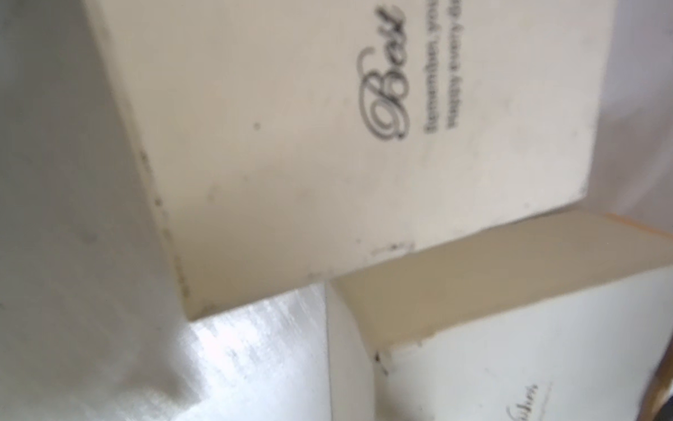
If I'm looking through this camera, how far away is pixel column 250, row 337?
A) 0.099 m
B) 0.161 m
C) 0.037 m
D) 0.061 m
A
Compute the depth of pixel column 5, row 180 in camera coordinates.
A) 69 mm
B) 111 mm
A
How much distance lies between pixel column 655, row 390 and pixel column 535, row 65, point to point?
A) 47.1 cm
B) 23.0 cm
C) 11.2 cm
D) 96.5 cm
C
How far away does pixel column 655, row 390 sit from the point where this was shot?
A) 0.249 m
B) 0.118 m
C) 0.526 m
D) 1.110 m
B
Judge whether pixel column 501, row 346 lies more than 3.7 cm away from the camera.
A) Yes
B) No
A
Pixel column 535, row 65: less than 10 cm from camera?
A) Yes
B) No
A
